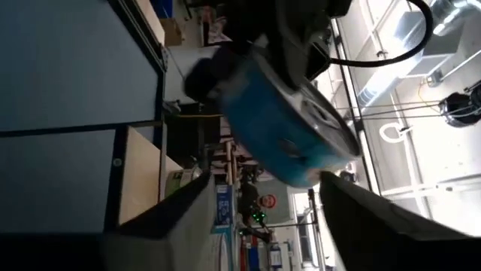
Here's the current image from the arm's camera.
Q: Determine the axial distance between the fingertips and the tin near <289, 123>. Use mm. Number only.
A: 24
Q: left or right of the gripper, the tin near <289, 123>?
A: right
